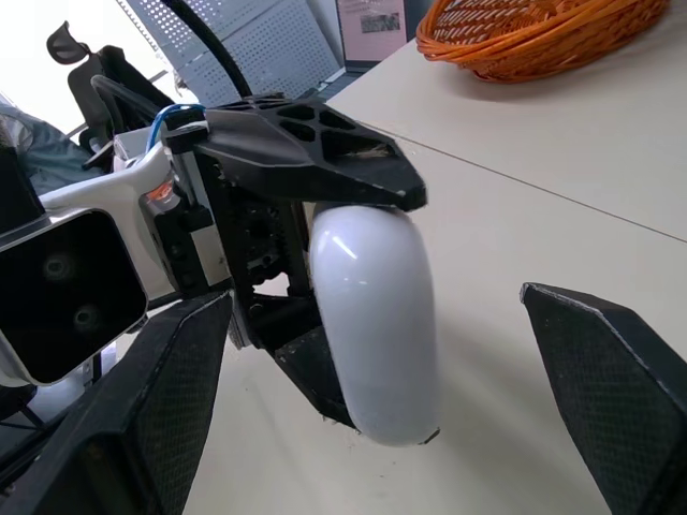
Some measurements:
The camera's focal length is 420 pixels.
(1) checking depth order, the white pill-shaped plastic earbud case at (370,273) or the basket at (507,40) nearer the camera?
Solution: The white pill-shaped plastic earbud case
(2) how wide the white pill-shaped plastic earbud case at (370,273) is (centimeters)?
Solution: 1.9 cm
